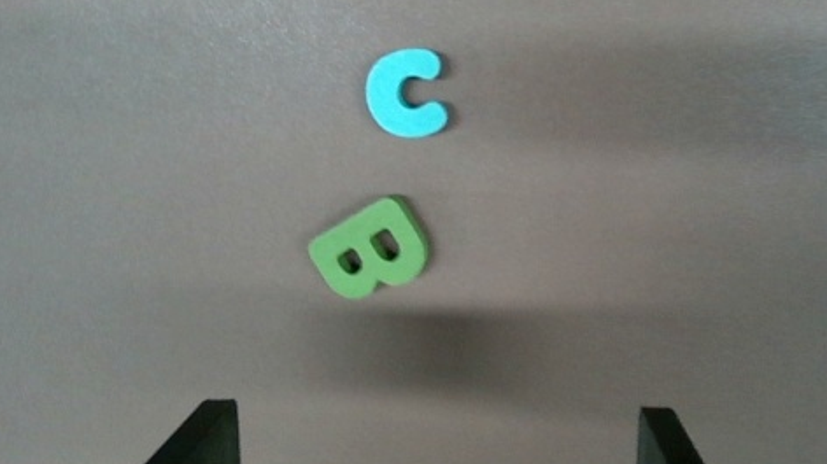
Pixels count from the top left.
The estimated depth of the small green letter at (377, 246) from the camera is 20 cm.
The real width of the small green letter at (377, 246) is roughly 3 cm.
